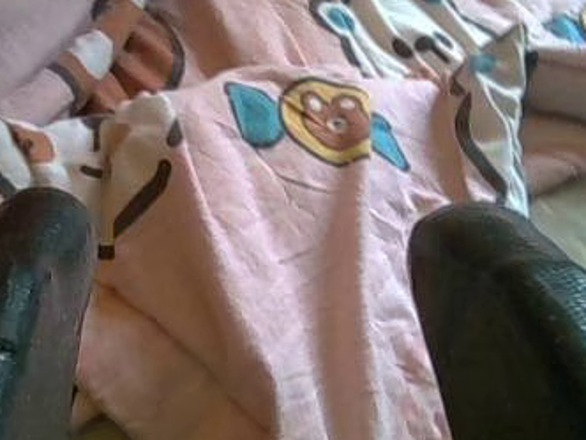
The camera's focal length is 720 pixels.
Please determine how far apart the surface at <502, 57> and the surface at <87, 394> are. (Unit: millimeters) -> Roughly 394 mm in a straight line.
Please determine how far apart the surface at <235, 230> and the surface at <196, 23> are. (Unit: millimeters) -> Roughly 265 mm in a straight line.
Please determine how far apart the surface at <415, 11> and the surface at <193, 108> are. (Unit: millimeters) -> Roughly 353 mm in a straight line.
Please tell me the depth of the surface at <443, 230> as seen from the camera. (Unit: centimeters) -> It's 10.0 cm away.
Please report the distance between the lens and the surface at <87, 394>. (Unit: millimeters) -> It's about 374 mm away.
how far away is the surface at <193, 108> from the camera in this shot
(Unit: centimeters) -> The camera is 43.6 cm from the surface at <193, 108>.
